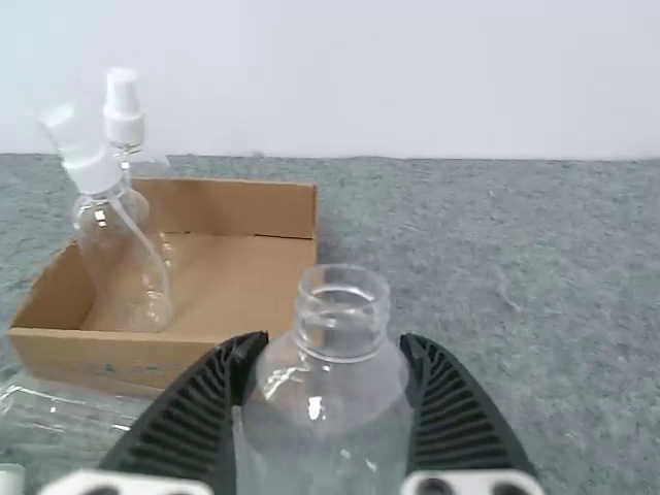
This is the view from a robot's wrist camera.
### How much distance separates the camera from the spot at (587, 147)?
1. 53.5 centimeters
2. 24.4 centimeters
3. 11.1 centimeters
1

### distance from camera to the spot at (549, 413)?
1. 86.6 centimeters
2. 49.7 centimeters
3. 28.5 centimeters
3

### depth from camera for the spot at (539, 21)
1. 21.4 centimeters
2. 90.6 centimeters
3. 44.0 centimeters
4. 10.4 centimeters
3

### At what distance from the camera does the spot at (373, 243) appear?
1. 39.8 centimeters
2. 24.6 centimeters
1

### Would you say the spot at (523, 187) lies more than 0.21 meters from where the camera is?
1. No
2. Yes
2

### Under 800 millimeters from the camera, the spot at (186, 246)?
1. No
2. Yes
2

